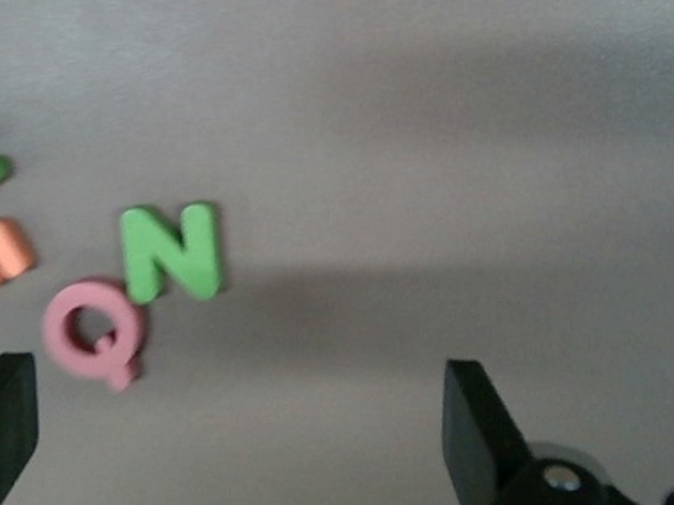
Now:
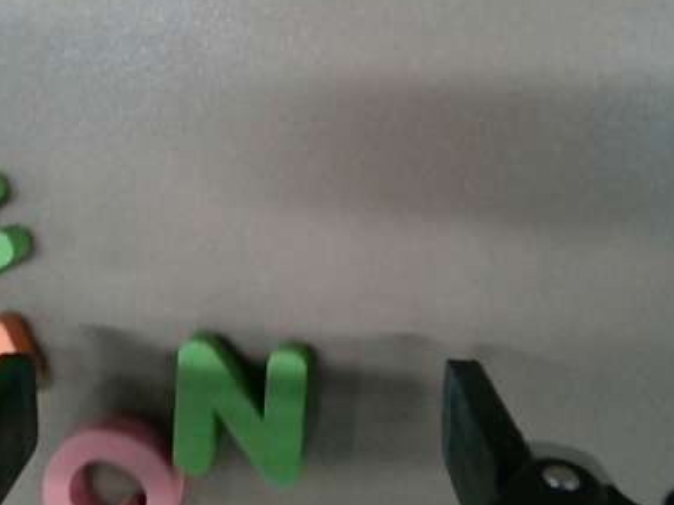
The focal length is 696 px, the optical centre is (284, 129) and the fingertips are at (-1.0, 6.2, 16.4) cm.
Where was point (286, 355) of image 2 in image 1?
[196, 207]
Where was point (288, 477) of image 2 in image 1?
[209, 289]
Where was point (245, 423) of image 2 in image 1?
[175, 259]
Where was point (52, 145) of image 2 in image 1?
[14, 94]
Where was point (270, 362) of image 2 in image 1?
[183, 212]
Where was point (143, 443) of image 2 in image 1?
[111, 289]
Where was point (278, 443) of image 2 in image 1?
[198, 268]
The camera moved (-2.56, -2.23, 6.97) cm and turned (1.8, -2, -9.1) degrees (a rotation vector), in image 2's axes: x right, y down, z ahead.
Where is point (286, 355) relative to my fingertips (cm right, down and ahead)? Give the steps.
In image 1: (196, 207)
Lens distortion: small
Without the rotation = (196, 207) rotated by (-1.8, 2, 9.1) degrees = (207, 216)
Parallax in y = 216 − 355 = -139 px
Pixels from centre = 216 − 129 = 87 px
Depth = (focal length × move down − pixels from centre × move ahead) ÷ parallax = (696 × (-2.23) − 87 × 6.97) ÷ (-139) = (-1552.08 − 606.39) ÷ (-139) = -2158.47 ÷ (-139) = 15.5 cm
Right of the camera = (x − centre x) × depth ÷ focal length = (286 − 284) × 15.5 ÷ 696 = 0.0 cm
Down from the camera = (y − centre y) × depth ÷ focal length = (355 − 129) × 15.5 ÷ 696 = 5.0 cm
From the fingertips = (right, down, depth) − fingertips = (0.0, 5.0, 15.5) − (-1.0, 6.2, 16.4) = (1.0, -1.2, -0.9) cm
Between the fingers? maybe
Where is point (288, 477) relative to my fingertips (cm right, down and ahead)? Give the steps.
In image 1: (209, 289)
Lens distortion: small
Without the rotation = (209, 289) rotated by (-1.8, 2, 9.1) degrees = (207, 299)
Parallax in y = 299 − 477 = -178 px
Pixels from centre = 299 − 129 = 170 px
Depth = (focal length × move down − pixels from centre × move ahead) ÷ parallax = (696 × (-2.23) − 170 × 6.97) ÷ (-178) = (-1552.08 − 1184.9) ÷ (-178) = -2736.98 ÷ (-178) = 15.4 cm
Right of the camera = (x − centre x) × depth ÷ focal length = (288 − 284) × 15.4 ÷ 696 = 0.1 cm
Down from the camera = (y − centre y) × depth ÷ focal length = (477 − 129) × 15.4 ÷ 696 = 7.7 cm
From the fingertips = (right, down, depth) − fingertips = (0.1, 7.7, 15.4) − (-1.0, 6.2, 16.4) = (1.1, 1.5, -1.0) cm
Between the fingers? maybe
